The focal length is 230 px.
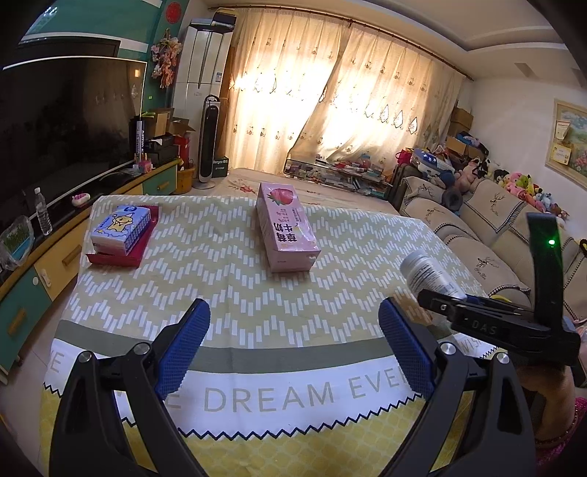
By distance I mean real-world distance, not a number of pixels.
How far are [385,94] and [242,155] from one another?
194.1cm

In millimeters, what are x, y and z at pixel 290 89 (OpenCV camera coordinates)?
(-6, -1771, 2185)

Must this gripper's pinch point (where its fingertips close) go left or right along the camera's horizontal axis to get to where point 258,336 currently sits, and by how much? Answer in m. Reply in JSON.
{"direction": "left", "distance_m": 0.027}

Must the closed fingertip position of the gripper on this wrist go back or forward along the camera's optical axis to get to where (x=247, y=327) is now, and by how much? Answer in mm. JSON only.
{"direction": "forward", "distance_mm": 49}

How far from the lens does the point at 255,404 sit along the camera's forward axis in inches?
4.87

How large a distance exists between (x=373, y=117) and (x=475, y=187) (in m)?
1.44

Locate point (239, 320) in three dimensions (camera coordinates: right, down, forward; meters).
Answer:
(-0.045, 0.068, 0.183)

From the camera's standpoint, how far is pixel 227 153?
101.82 inches

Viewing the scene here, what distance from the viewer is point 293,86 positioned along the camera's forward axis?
85.26 inches

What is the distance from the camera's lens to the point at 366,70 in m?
1.97

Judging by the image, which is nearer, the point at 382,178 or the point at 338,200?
the point at 338,200

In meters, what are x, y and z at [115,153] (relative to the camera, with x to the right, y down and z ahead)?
(-1.307, -0.662, 1.203)

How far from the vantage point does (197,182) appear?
216.5 cm

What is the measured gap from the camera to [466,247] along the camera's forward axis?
1.16m

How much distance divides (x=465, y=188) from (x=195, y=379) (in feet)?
8.66

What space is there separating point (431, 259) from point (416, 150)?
2.48m

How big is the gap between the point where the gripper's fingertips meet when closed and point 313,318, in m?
0.08

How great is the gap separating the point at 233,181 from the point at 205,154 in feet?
1.58

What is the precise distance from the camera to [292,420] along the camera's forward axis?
0.387 ft

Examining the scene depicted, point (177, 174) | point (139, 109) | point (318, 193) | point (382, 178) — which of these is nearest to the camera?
point (139, 109)

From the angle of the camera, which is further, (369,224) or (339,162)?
(339,162)

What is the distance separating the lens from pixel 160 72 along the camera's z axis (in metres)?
1.36

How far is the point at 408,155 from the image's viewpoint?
2.26m

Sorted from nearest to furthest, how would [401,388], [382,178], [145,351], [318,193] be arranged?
1. [145,351]
2. [401,388]
3. [318,193]
4. [382,178]

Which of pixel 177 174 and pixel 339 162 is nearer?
pixel 177 174

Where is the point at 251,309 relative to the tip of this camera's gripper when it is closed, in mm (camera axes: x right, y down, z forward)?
(-36, 26, 66)

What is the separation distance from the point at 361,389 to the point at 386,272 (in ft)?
0.59
